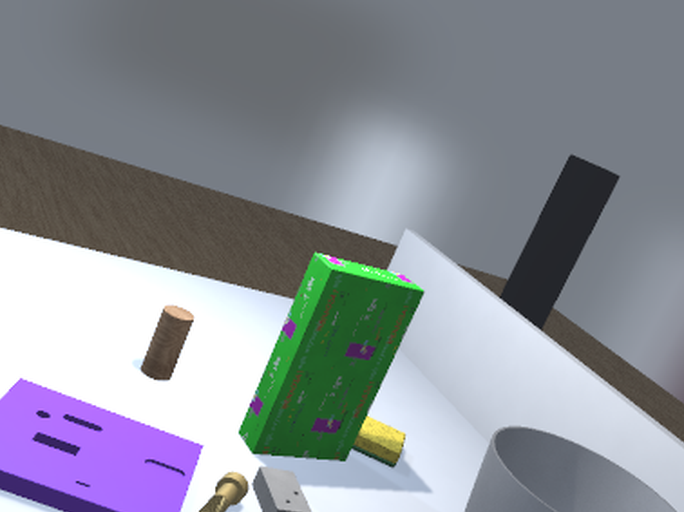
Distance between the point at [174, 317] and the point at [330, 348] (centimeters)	21
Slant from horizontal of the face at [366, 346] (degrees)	90
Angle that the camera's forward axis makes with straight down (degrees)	77
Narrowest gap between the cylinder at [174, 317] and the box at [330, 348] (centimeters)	12
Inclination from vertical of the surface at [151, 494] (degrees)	90
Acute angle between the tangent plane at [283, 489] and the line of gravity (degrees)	90
